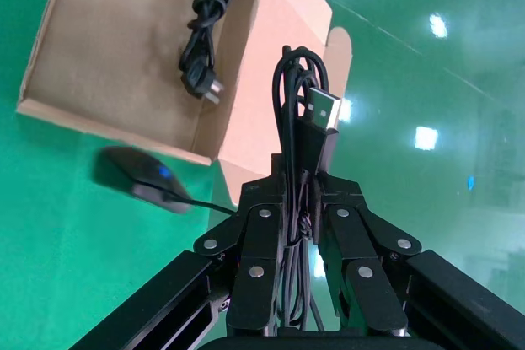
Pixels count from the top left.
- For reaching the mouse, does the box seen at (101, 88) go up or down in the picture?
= down
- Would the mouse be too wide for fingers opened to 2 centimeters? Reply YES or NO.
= YES
